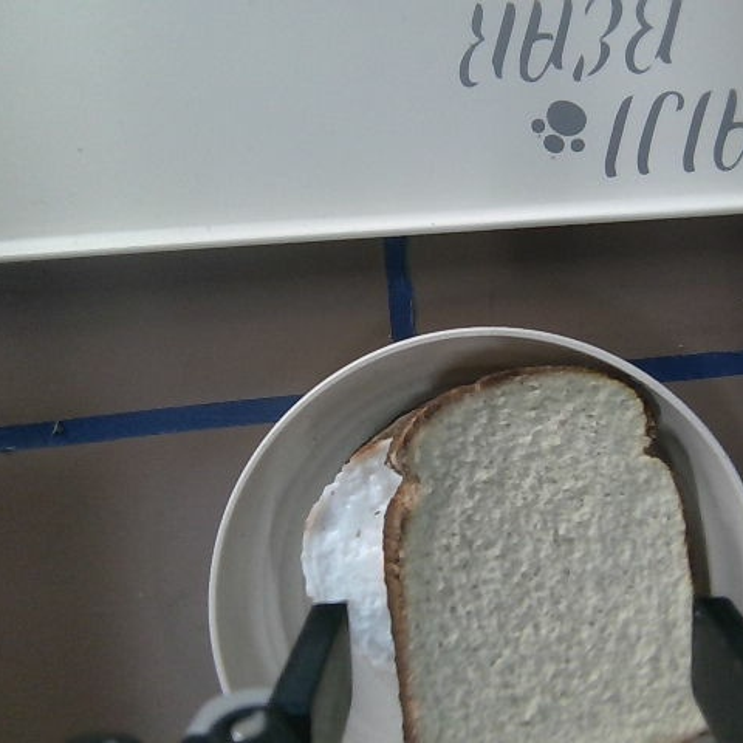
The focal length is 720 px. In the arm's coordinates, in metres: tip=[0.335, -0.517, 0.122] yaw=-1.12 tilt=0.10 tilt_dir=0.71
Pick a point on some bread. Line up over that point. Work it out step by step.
Bread: at (539, 559)
Spot straight below the gripper: (509, 553)
Error right in the picture ≈ 0.011 m
Error up in the picture ≈ -0.003 m
Picture right, in the arm's axes = (cos(yaw), sin(yaw)) = (cos(-1.12), sin(-1.12)) = (0.436, -0.900)
Picture up, in the arm's axes = (-sin(yaw), cos(yaw)) = (0.900, 0.436)
Move = error right × picture right + error up × picture up = 0.011 × (0.436, -0.900) + (-0.003) × (0.900, 0.436) = (0.002, -0.011) m
Target = tip + move = (0.335, -0.517) + (0.002, -0.011) = (0.337, -0.528) m
Length of the move = √(0.002² + (-0.011)²) = 0.011 m
Lined up before the move (within 0.02 m)? 0.011 < 0.02, so yes
